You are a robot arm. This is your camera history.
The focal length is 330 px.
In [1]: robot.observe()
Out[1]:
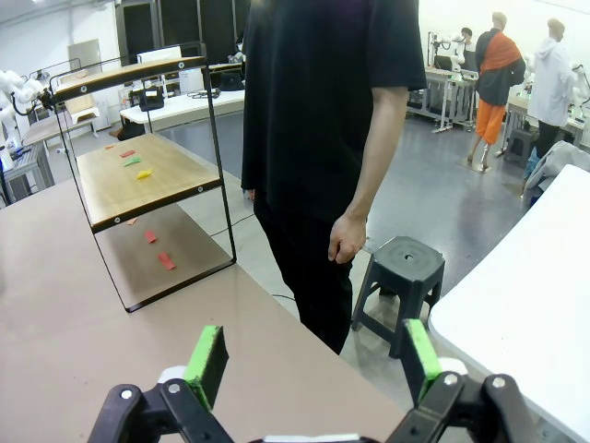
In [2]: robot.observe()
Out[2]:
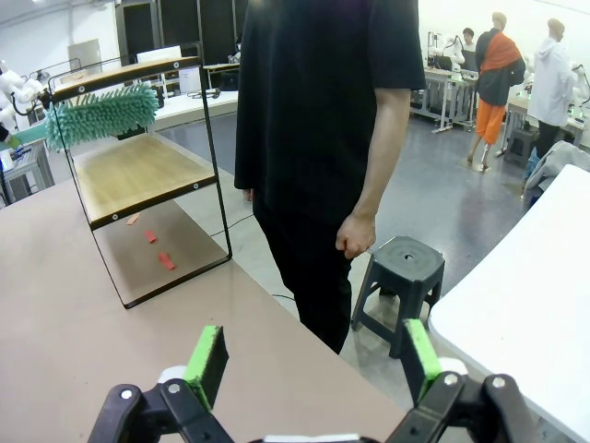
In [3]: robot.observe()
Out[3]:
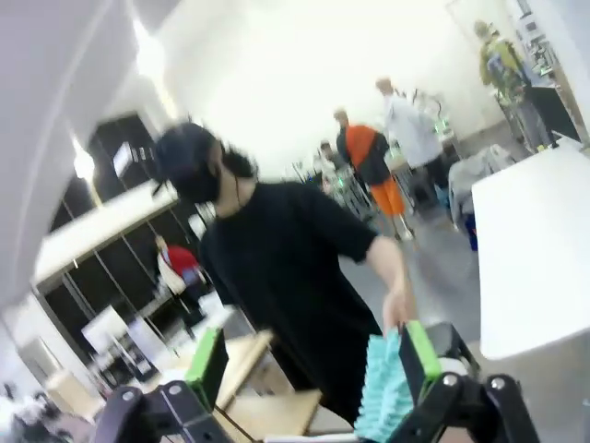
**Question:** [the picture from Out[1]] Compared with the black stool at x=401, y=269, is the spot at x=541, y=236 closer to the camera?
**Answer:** yes

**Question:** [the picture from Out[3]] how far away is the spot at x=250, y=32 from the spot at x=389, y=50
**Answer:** 238.4 cm

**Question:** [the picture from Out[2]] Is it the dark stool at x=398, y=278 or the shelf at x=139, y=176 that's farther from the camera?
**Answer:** the dark stool

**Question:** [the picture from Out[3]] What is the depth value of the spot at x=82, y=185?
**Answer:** 552.2 cm

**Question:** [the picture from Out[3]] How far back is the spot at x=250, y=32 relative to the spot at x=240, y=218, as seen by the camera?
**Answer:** 412.4 cm

